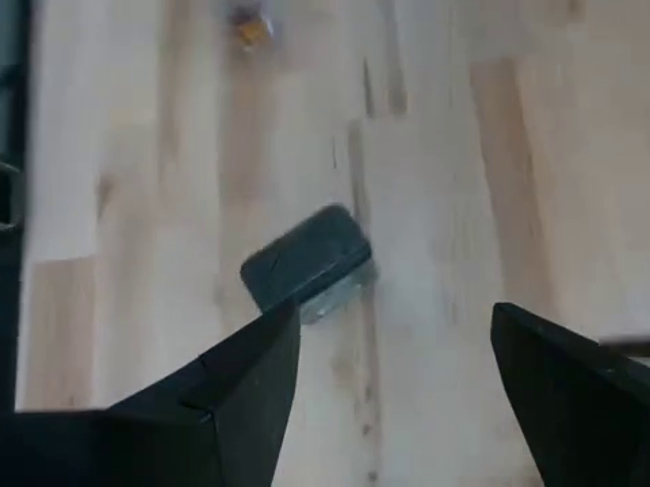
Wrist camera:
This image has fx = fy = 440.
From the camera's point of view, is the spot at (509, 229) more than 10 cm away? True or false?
True.
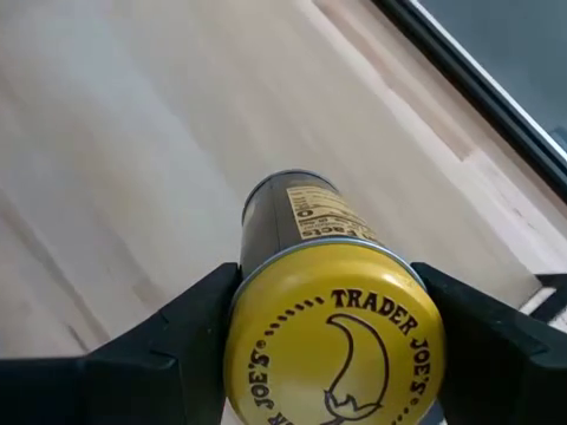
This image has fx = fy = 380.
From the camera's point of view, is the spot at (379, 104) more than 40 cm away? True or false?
False.
